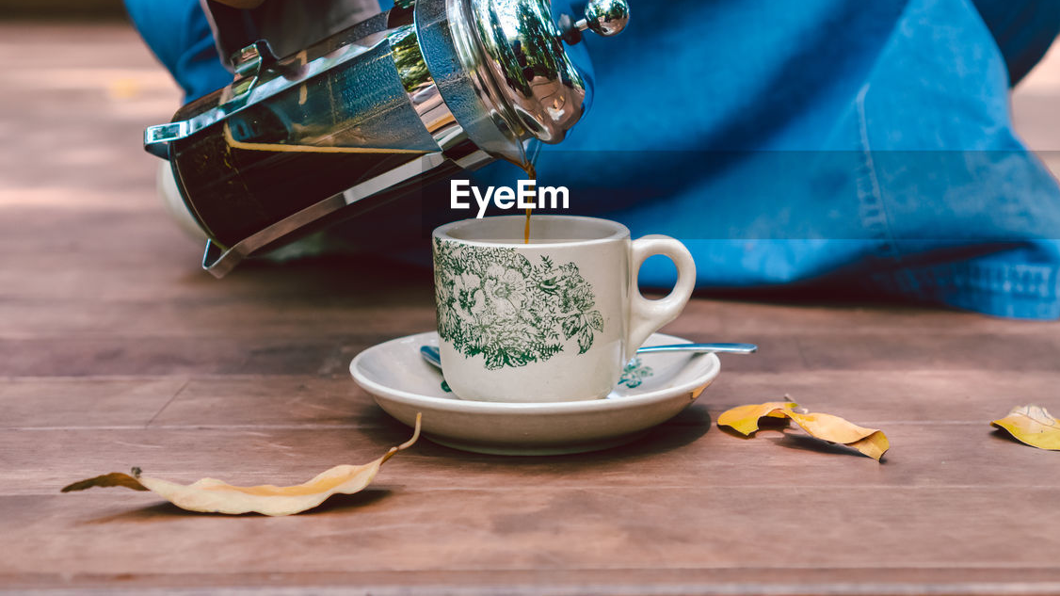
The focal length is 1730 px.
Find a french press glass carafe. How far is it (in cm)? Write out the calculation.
Pixel: (379, 102)
Endpoints: (177, 185), (622, 0)
Apparent span = √((622 − 177)² + (185 − 0)²) = 482 px
Actual span ≈ 20.1 cm
Distance = focal length × actual span / apparent span = 1730 × 20.1 / 482 = 72.1 cm
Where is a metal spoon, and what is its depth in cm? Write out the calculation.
Pixel: (688, 347)
Endpoints: (421, 352), (756, 347)
Apparent span = √((756 − 421)² + (352 − 347)²) = 335 px
Actual span ≈ 14.5 cm
Distance = focal length × actual span / apparent span = 1730 × 14.5 / 335 = 74.9 cm
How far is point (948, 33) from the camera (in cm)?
95.2
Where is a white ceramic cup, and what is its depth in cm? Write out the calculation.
Pixel: (545, 305)
Endpoints: (439, 322), (692, 281)
Apparent span = √((692 − 439)² + (322 − 281)²) = 256 px
Actual span ≈ 10.2 cm
Distance = focal length × actual span / apparent span = 1730 × 10.2 / 256 = 68.9 cm
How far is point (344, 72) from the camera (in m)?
0.728
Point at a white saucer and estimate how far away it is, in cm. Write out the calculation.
Pixel: (532, 421)
Endpoints: (354, 378), (698, 396)
Apparent span = √((698 − 354)² + (396 − 378)²) = 344 px
Actual span ≈ 13.7 cm
Distance = focal length × actual span / apparent span = 1730 × 13.7 / 344 = 68.9 cm
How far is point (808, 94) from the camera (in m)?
1.003
